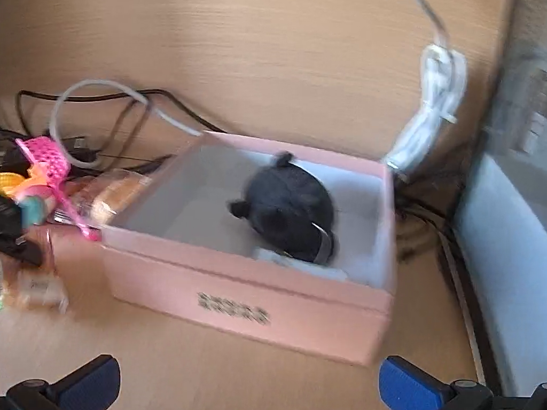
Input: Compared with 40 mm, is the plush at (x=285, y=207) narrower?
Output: No.
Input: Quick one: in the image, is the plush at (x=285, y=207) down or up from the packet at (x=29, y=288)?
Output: Up.
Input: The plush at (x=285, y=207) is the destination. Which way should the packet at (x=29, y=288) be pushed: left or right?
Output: Right.
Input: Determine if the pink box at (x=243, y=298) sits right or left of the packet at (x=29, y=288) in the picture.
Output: Right.
